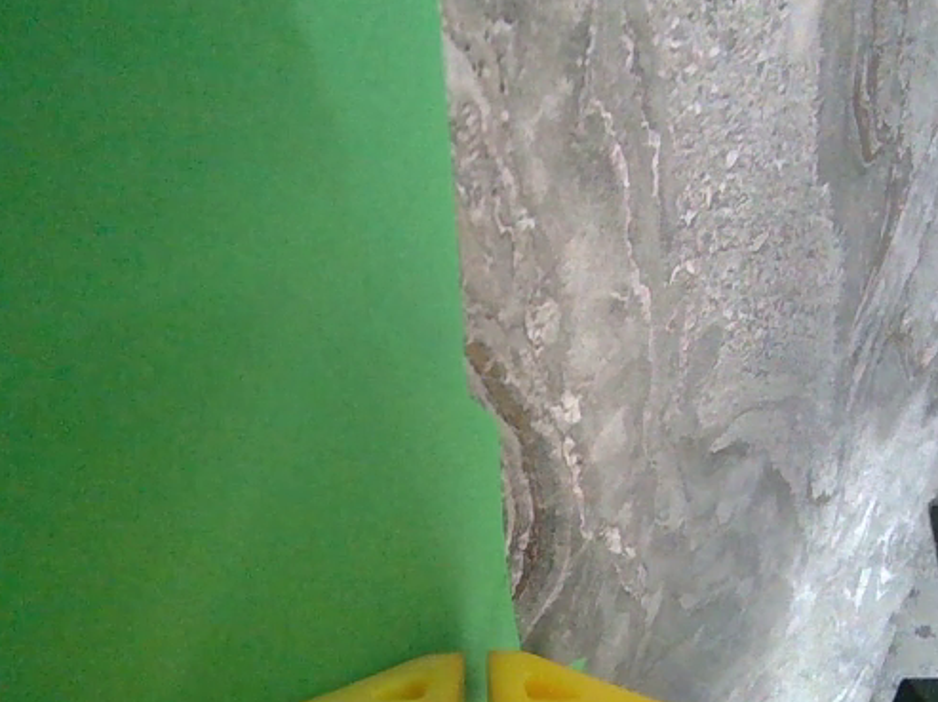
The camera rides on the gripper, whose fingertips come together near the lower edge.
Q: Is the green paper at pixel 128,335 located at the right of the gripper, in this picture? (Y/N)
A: N
